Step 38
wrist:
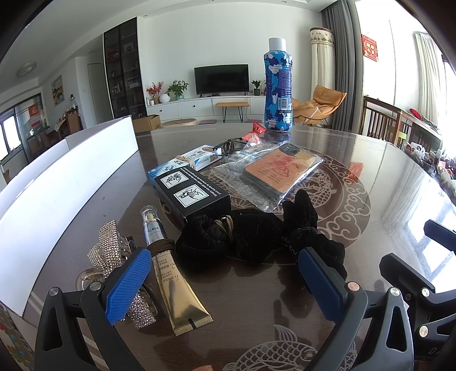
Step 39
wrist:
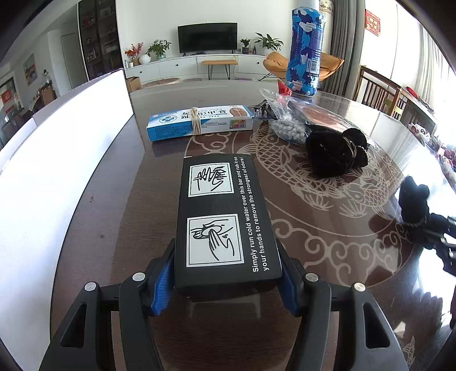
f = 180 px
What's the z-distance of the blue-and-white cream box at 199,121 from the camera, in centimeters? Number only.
21.7
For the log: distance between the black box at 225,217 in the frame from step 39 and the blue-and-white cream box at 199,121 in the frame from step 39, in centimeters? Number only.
16.1
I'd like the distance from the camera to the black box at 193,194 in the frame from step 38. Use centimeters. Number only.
22.1
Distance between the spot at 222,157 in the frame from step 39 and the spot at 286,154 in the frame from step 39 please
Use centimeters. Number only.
10.6
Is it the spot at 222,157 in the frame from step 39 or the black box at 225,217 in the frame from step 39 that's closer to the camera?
black box at 225,217 in the frame from step 39
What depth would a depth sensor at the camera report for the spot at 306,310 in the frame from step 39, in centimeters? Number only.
6.1
